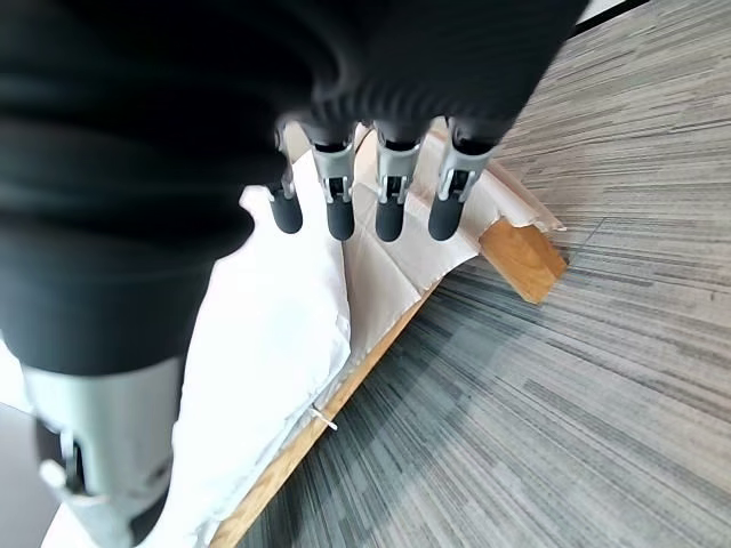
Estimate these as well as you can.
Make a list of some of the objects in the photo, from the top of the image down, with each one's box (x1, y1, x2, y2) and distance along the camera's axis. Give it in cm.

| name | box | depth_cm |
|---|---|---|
| white pillow | [43, 153, 350, 548] | 67.1 |
| wooden bed frame | [210, 162, 567, 548] | 83.6 |

